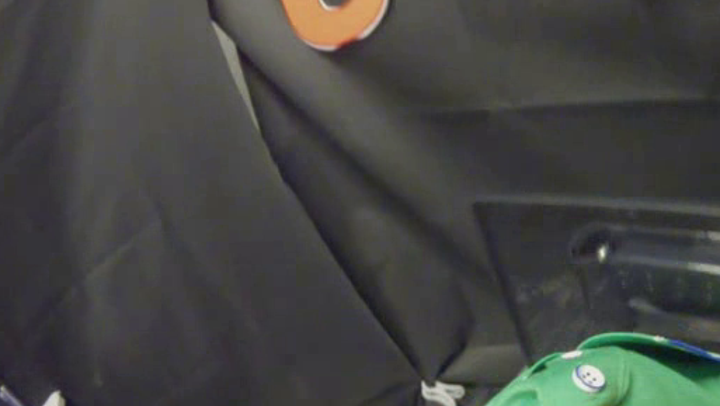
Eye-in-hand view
distance from camera to the point at (432, 360)? I need it in inches. Number only.
Answer:
45.4
what is distance between the point at (706, 200) and the point at (489, 122)
I need it in inches. Number only.
Answer:
13.7
What distance is the point at (706, 200) from the camera at? I need it in inches. Number only.
Answer:
18.6
which is deeper the point at (678, 35) or the point at (340, 124)
Answer:
point at (340, 124)
quick check: the point at (671, 94) or the point at (309, 351) closer to cam?
Answer:
point at (671, 94)
What's the distance from my viewpoint to the point at (489, 122)? I need it in inches. Number only.
Answer:
26.0
The point at (678, 35) to the point at (309, 351), how far? I need it in inches. Number only.
Answer:
42.2
